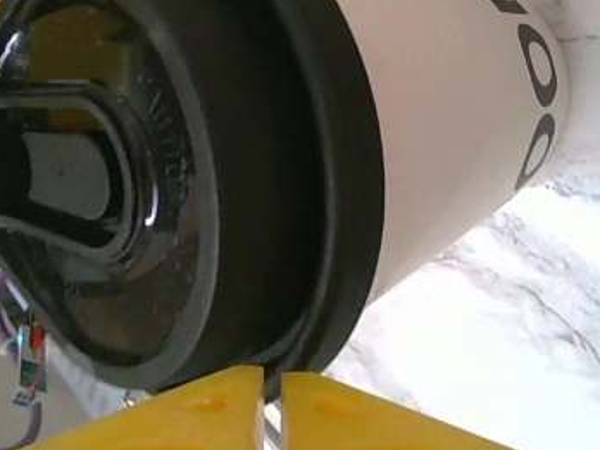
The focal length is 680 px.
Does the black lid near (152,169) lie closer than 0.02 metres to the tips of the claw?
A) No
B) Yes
A
